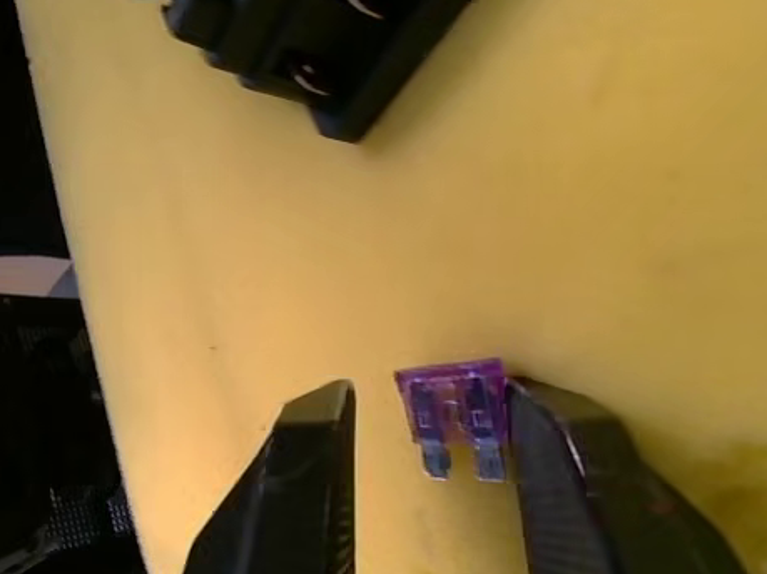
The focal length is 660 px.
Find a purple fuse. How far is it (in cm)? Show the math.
Position in the image: (457, 411)
Edges: (411, 428), (506, 419)
Apparent size = √((506 − 411)² + (428 − 419)²) = 95 px
True size ≈ 1.5 cm
Depth = focal length × true size / apparent size = 660 × 1.5 / 95 = 10.4 cm
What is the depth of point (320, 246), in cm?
12.3
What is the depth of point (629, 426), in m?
0.084
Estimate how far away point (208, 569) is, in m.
0.063
